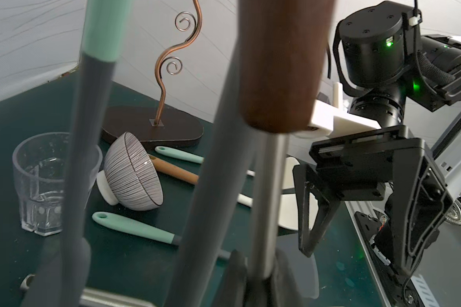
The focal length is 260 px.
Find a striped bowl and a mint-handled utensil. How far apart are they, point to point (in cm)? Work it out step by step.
Striped bowl: pixel (128, 178), depth ≈ 33.4 cm
Mint-handled utensil: pixel (117, 223), depth ≈ 34.7 cm
Gap in the image plane ≈ 6.1 cm
Depth gap = 34.7 - 33.4 = 1.3 cm
Straight-line distance = √(gap in the image plane² + depth gap²) = √(6.1² + 1.3²) = 6.2 cm
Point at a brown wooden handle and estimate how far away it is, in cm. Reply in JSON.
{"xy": [162, 166], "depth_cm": 46.3}
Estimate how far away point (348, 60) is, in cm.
28.4
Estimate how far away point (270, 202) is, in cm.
7.1
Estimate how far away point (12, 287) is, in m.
0.26
